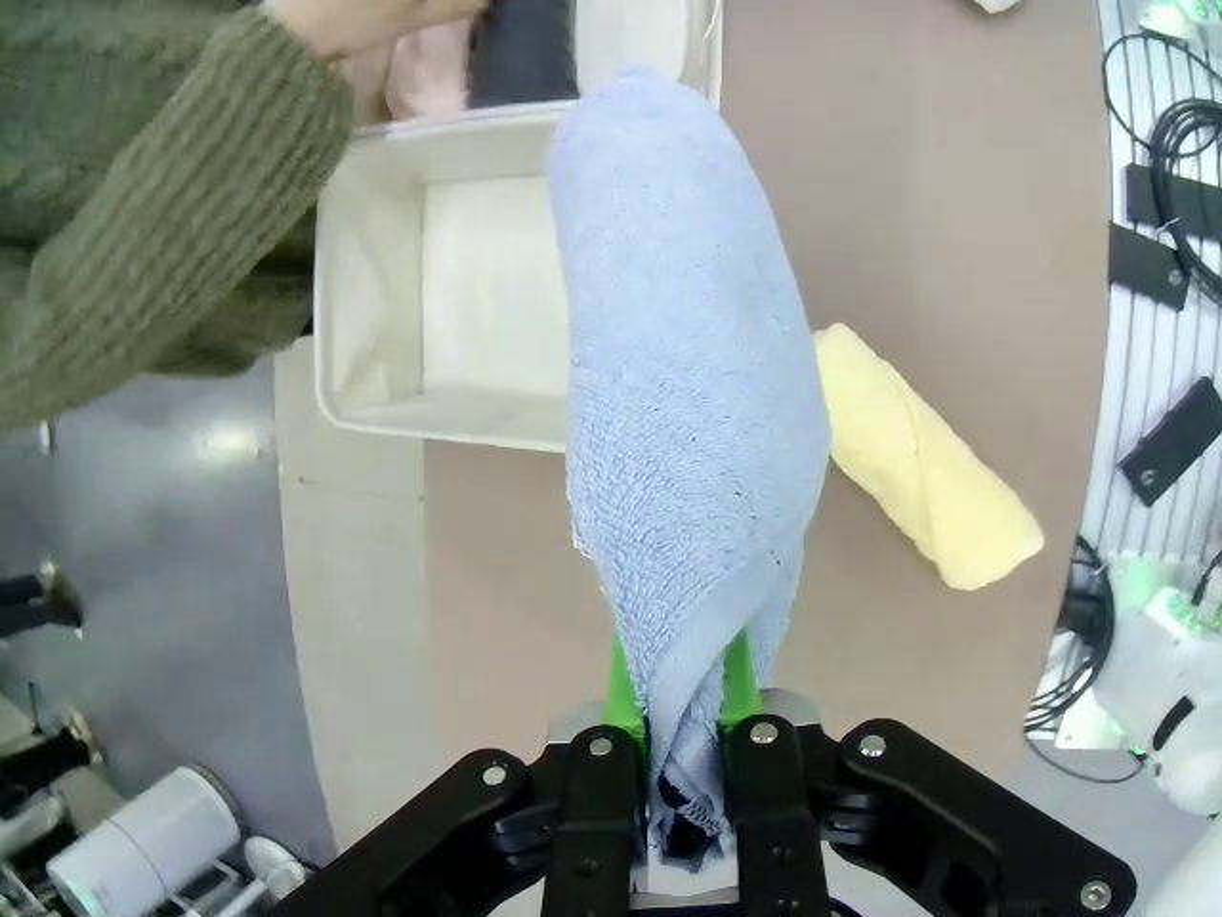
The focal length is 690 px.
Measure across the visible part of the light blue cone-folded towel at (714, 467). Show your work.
Real size ≈ 5.8 cm
Endpoints: (565, 476), (826, 461)
Apparent size = sqrt((826 - 565)^2 + (476 - 461)^2) = 261 px
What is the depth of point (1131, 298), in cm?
54.7
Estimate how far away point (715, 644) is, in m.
0.122
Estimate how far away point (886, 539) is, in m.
0.540
